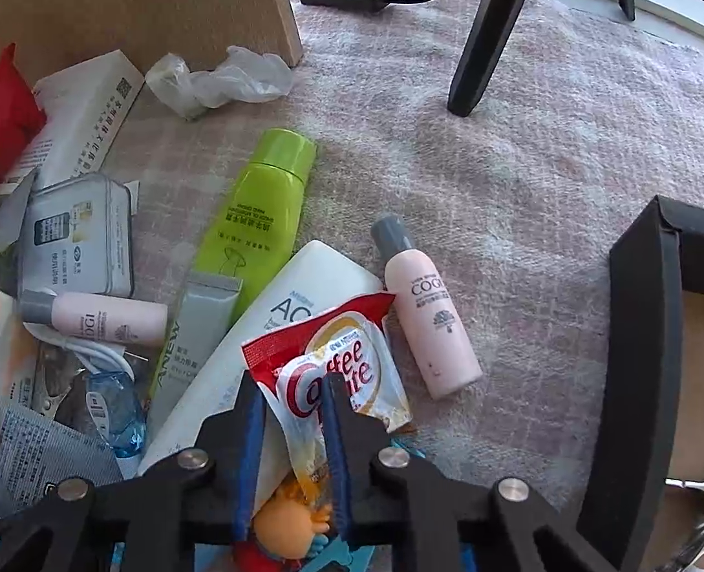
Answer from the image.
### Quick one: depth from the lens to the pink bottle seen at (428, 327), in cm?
13.5 centimeters

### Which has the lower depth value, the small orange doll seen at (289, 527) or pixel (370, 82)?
The small orange doll seen at (289, 527)

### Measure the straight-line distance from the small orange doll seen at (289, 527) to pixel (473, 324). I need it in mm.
102 millimeters

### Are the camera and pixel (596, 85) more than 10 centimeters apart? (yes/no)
Yes

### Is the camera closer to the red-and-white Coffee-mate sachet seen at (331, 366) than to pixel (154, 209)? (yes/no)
Yes

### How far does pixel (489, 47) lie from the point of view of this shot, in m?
0.152 meters

